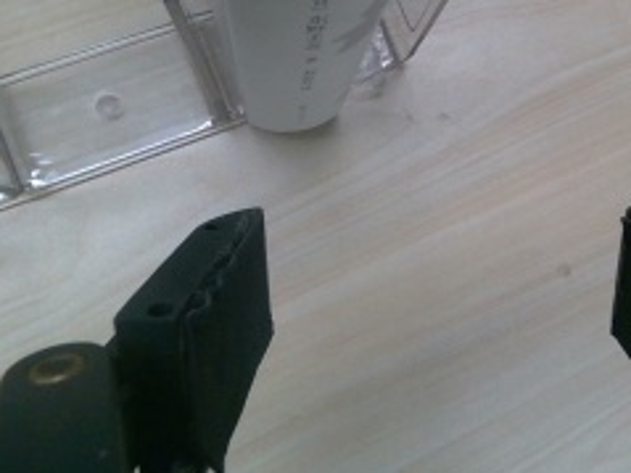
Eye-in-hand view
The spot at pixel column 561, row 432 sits 23.6 centimeters from the camera.
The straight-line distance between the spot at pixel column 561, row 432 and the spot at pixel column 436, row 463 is 5.6 centimeters.
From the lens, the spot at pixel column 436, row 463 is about 23.4 centimeters away.
